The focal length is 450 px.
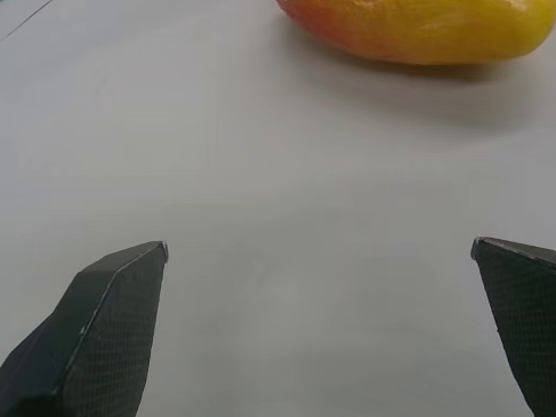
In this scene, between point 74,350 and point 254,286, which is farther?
point 254,286

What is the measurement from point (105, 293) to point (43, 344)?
0.011 metres

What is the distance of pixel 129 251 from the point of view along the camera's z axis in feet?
0.297

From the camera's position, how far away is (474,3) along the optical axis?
0.144 meters

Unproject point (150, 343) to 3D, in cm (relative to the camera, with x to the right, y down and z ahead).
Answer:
(-2.5, 2.7, 8.8)

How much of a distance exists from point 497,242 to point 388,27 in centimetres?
9.4

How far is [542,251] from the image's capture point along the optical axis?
85 millimetres

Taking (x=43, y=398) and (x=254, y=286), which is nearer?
(x=43, y=398)

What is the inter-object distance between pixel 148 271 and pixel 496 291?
72mm

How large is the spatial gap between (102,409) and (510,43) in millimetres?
157

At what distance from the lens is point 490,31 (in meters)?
0.148

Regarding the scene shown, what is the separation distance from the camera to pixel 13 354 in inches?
2.38

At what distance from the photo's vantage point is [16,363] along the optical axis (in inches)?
2.31

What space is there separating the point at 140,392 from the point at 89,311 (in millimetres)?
25

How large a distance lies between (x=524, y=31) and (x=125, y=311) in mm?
148

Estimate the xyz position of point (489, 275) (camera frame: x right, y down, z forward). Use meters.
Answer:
(0.045, 0.015, 0.098)

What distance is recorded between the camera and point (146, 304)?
0.285 ft

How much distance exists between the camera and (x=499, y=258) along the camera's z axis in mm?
93

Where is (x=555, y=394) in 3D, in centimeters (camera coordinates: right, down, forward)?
(4.6, 3.1, 7.5)

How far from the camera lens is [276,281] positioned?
13.9 cm

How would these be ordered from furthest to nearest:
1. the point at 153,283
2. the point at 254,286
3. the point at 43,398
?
1. the point at 254,286
2. the point at 153,283
3. the point at 43,398

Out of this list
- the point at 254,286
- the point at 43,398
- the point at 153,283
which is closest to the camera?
the point at 43,398
